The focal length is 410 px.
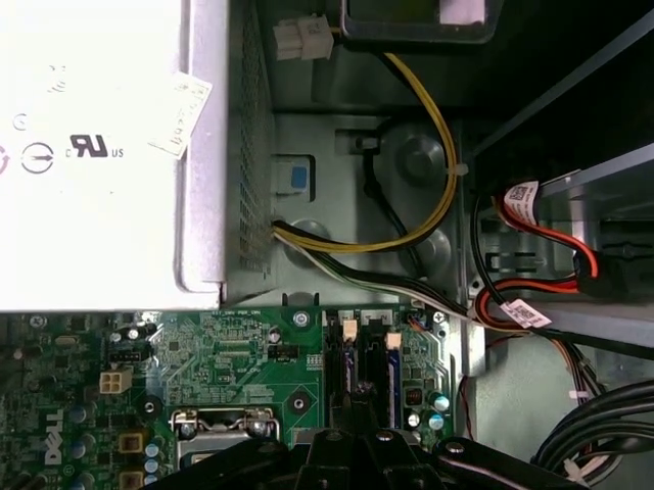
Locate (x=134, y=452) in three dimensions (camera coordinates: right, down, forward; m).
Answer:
(-0.096, 0.101, 0.199)

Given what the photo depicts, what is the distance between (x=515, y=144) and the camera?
0.608 feet

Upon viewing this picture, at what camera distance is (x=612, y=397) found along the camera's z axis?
0.530 feet

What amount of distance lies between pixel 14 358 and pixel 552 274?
289 millimetres

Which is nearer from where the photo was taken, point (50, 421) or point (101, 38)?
point (101, 38)

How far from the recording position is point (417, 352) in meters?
0.21

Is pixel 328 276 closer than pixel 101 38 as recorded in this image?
No

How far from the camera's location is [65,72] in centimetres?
7.1

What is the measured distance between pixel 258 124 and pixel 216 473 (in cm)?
10.0

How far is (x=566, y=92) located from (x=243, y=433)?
0.21 m

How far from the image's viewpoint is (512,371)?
0.23 meters

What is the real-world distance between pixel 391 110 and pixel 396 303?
0.11 meters

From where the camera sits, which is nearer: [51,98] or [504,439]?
[51,98]

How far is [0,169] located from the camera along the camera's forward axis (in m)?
0.07

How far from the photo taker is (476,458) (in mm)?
97

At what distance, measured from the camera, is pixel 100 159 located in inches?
2.79

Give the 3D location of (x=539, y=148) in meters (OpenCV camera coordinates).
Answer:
(0.088, -0.042, 0.166)

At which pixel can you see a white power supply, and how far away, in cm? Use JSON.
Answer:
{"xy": [96, 153], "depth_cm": 7.1}
